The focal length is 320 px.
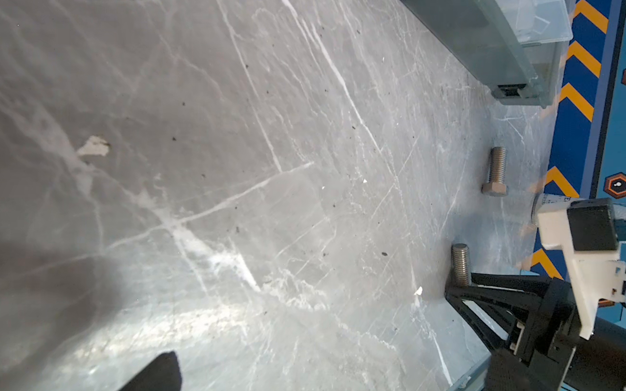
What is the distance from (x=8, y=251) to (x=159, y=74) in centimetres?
6.3

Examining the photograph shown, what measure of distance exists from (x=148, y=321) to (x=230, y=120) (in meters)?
0.076

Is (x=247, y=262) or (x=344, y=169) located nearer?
(x=247, y=262)

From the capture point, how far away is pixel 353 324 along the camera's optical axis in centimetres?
21.0

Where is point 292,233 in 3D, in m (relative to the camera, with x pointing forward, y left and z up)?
(0.162, 0.009, -0.018)

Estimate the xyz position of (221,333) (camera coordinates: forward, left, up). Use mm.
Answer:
(143, 39, -55)

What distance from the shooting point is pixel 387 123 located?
0.667 feet

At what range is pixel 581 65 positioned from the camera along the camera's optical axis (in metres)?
0.613

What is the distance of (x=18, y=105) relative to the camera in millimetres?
90

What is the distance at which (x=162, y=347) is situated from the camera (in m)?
0.126

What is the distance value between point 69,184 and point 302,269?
4.11 inches

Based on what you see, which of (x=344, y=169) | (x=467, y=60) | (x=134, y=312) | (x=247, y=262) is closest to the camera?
(x=134, y=312)

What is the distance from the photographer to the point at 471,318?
296 mm

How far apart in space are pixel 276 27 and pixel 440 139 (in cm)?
17.2

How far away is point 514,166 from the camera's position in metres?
0.420

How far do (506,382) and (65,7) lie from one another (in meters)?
0.157

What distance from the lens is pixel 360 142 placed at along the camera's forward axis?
0.187 metres

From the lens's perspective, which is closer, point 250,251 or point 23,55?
point 23,55

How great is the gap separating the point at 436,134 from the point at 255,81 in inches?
6.68

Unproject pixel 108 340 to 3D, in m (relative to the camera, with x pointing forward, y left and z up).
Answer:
(0.113, 0.068, -0.045)

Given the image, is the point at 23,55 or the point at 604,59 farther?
the point at 604,59

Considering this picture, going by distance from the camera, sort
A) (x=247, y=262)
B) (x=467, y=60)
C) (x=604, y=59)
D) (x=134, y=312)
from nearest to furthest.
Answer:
(x=134, y=312) < (x=247, y=262) < (x=467, y=60) < (x=604, y=59)

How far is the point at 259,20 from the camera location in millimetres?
132
